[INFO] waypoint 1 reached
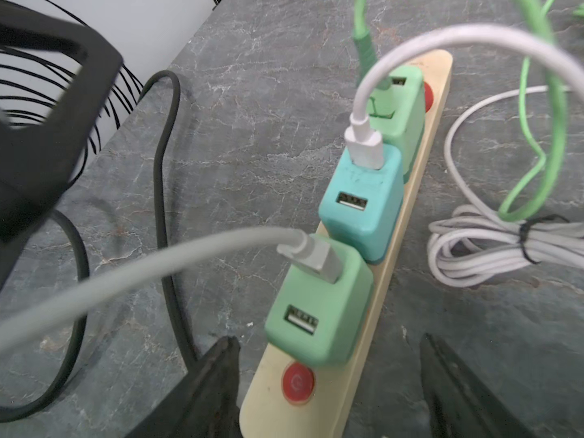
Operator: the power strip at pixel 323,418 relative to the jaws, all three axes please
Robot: 0.1 inches to the left, 2.0 inches down, 0.2 inches forward
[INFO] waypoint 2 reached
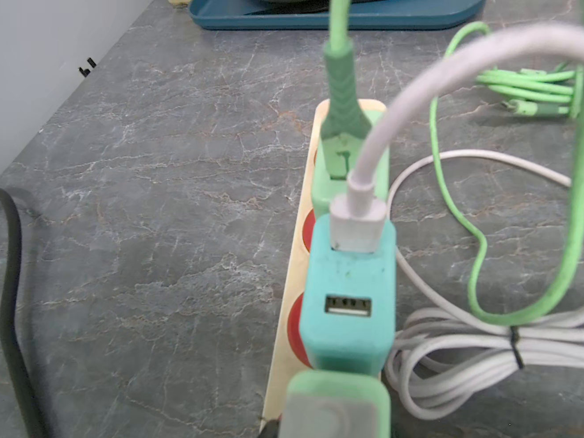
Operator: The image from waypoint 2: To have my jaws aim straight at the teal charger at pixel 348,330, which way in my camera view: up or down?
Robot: up
